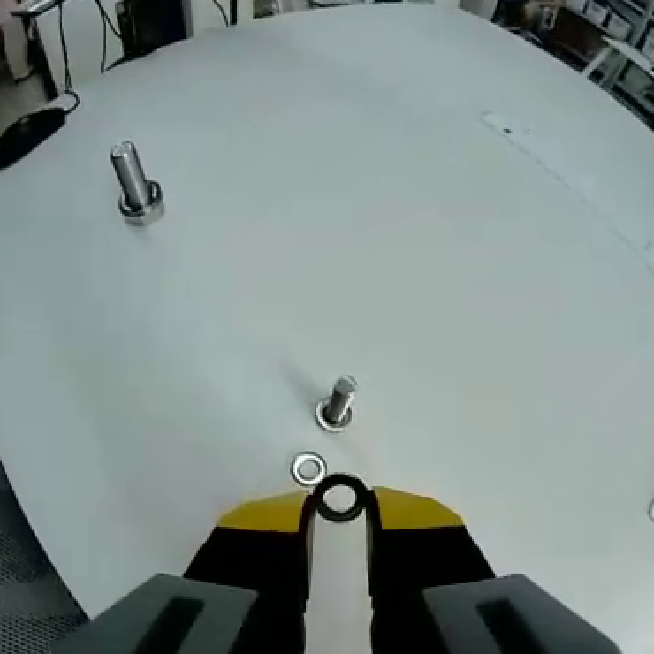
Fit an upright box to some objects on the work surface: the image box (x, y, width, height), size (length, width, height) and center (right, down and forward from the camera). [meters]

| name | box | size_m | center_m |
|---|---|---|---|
| silver metal bolt | [316, 376, 41, 57] | [0.018, 0.013, 0.060] | [0.005, 0.041, 0.183] |

